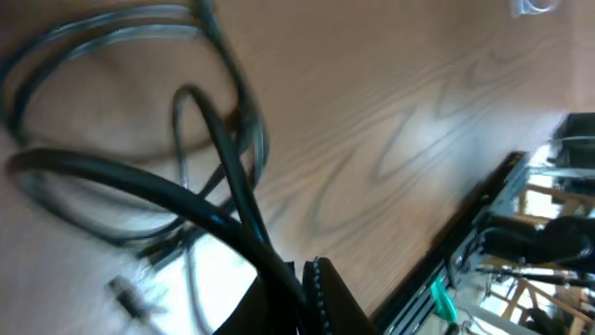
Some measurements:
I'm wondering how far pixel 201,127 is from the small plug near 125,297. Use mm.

126 millimeters

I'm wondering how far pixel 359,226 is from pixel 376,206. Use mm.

33 millimeters

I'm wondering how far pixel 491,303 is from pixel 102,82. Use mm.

3319 millimeters

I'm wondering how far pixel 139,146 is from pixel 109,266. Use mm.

80 millimeters

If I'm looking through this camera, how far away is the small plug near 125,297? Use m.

0.201 meters

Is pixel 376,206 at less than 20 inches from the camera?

yes

